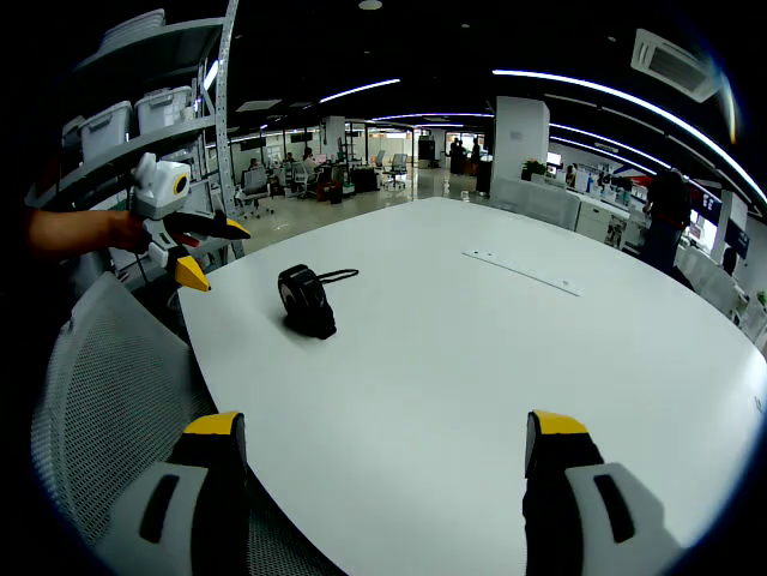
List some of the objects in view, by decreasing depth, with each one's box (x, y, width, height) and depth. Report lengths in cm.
1. office chair: [384, 154, 23, 34]; 533.8 cm
2. office chair: [300, 163, 19, 36]; 468.9 cm
3. office chair: [292, 162, 17, 36]; 455.7 cm
4. office chair: [235, 167, 39, 51]; 380.6 cm
5. green potted plant: [521, 158, 25, 23]; 276.9 cm
6. white ruler: [463, 250, 118, 46]; 56.2 cm
7. black tape measure: [278, 264, 80, 76]; 32.1 cm

